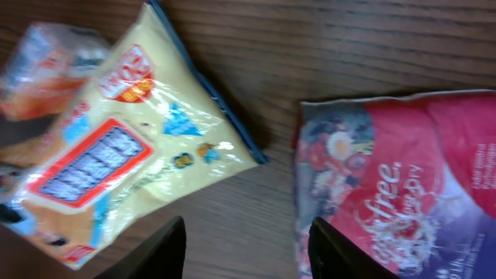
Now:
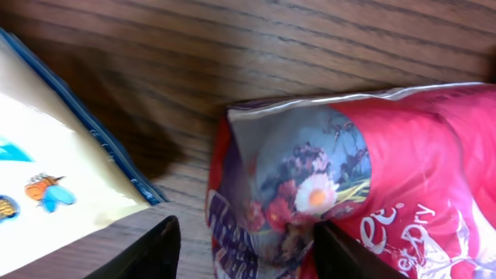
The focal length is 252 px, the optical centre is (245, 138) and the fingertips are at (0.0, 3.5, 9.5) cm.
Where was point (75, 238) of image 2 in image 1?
[219, 179]
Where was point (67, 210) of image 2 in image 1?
[215, 163]
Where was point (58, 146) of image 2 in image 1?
[215, 128]
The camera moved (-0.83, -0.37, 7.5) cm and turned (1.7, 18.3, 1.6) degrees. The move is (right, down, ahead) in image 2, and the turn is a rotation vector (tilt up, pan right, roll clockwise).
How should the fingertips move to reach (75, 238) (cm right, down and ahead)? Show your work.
Match in image 1: (219, 179)
Lens distortion: small
With the camera's turn undone = (219, 179) rotated by (-1.7, -18.3, -1.6) degrees = (133, 193)
Disparity in x = 133 − 75 = 58 px
Pixels from centre = 133 − 245 = -112 px
Depth = (focal length × move right − pixels from centre × move ahead) ÷ disparity = (252 × (-0.83) − (-112) × 7.5) ÷ 58 = (-209.16 − (-840)) ÷ 58 = 630.84 ÷ 58 = 10.9 cm
Right of the camera ≈ -7.5 cm
Down from the camera ≈ 4.4 cm
Offset = (right, down, depth) − fingertips = (-7.5, 4.4, 10.9) − (0.0, 3.5, 9.5) = (-7.5, 0.9, 1.4) cm
Between the fingers? no
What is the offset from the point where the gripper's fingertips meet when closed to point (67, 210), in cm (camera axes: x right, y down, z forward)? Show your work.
Match in image 1: (215, 163)
Lens distortion: small
With the camera's turn undone = (215, 163) rotated by (-1.7, -18.3, -1.6) degrees = (128, 176)
Disparity in x = 128 − 67 = 61 px
Pixels from centre = 128 − 245 = -117 px
Depth = (focal length × move right − pixels from centre × move ahead) ÷ disparity = (252 × (-0.83) − (-117) × 7.5) ÷ 61 = (-209.16 − (-877.5)) ÷ 61 = 668.34 ÷ 61 = 11.0 cm
Right of the camera = (x − centre x) × depth ÷ focal length = (67 − 245) × 11.0 ÷ 252 = -7.8 cm
Down from the camera = (y − centre y) × depth ÷ focal length = (210 − 138) × 11.0 ÷ 252 = 3.1 cm
Offset = (right, down, depth) − fingertips = (-7.8, 3.1, 11.0) − (0.0, 3.5, 9.5) = (-7.8, -0.4, 1.5) cm
Between the fingers? no
